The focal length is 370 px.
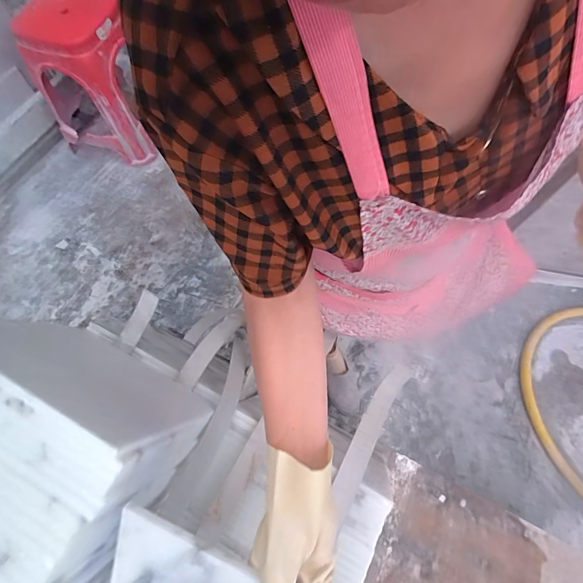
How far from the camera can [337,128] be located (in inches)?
7.87

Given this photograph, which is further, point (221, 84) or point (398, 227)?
point (398, 227)

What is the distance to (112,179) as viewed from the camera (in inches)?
60.91

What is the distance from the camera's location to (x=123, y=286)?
1.32 m

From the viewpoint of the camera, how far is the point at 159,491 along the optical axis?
523mm

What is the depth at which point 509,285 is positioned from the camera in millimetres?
691

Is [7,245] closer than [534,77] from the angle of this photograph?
No

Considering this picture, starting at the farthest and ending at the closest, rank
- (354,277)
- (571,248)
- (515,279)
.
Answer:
1. (571,248)
2. (515,279)
3. (354,277)

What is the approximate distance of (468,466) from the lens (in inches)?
43.22

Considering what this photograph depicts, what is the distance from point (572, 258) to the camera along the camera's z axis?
1.14 metres

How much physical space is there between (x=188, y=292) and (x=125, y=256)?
28.8 cm

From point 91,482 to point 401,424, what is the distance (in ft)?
3.06

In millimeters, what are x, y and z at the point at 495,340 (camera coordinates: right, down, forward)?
(680, 162, 1233)

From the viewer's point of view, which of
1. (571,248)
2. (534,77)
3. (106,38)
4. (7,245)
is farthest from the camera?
(7,245)

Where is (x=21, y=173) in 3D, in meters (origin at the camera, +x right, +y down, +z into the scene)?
(-1.061, -0.465, 1.480)

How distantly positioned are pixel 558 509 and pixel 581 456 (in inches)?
6.58

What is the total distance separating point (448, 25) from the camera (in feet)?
0.57

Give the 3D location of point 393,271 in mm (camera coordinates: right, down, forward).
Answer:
(126, -25, 460)

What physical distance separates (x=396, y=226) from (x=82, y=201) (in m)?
1.56

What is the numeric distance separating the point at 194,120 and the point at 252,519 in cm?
59.9

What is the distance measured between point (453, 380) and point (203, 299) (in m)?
0.87

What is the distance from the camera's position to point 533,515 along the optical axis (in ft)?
3.41

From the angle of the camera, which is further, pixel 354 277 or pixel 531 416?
pixel 531 416
